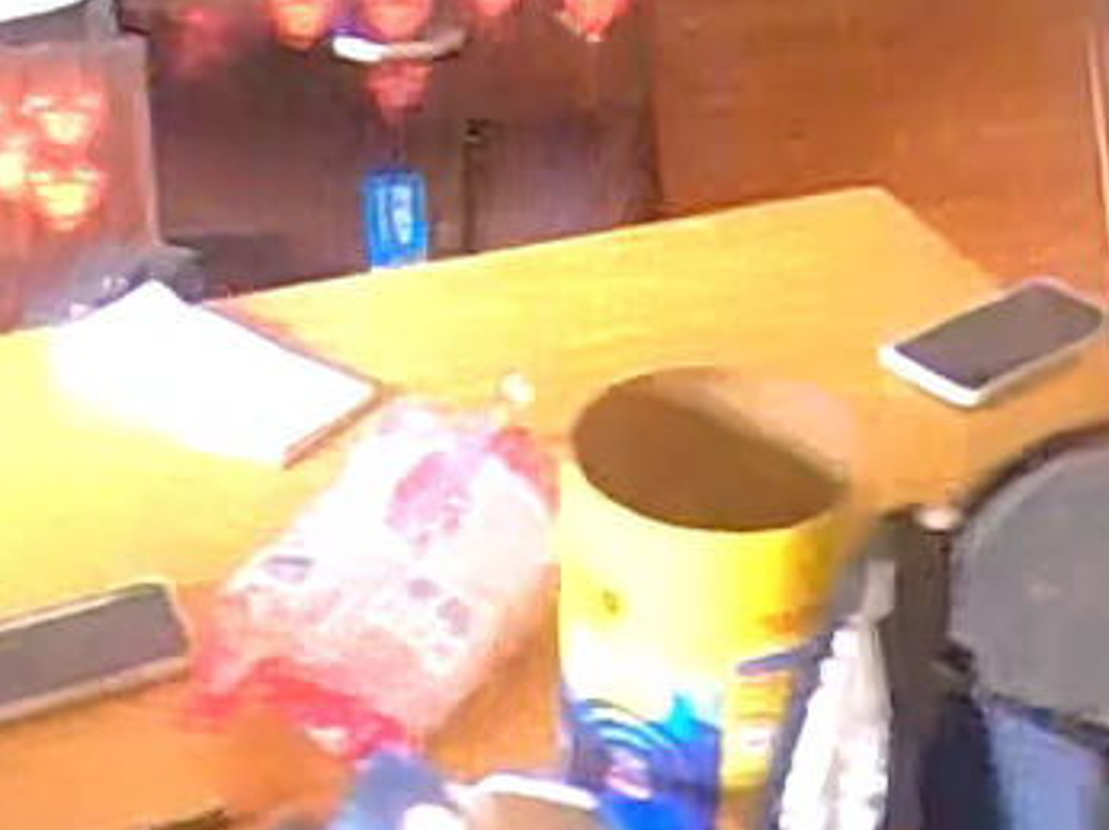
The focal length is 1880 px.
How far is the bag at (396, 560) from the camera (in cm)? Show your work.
Endpoints: (512, 406), (239, 704)
Real size: about 21.3 cm
Size in pixels = sqrt((512 - 239)^2 + (704 - 406)^2) = 404 px
Distance from the camera = focal length * real size / size in pixels = 1880 * 21.3 / 404 = 99.1 cm
